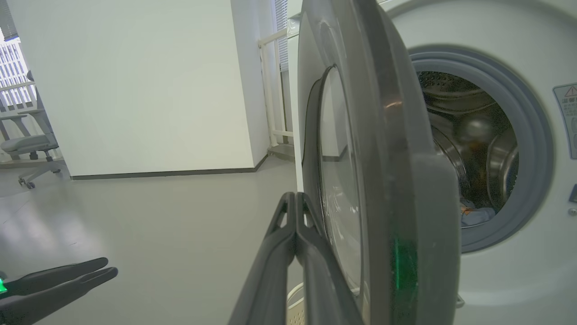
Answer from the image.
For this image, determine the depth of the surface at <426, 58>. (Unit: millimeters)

Roughly 285mm.

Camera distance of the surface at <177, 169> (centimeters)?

Roughly 175cm.

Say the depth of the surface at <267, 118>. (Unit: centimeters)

Roughly 194cm.

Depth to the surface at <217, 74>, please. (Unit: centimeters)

Roughly 150cm.

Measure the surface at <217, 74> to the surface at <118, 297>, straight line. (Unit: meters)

Roughly 1.30m.

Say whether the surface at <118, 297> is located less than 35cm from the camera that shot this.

No.

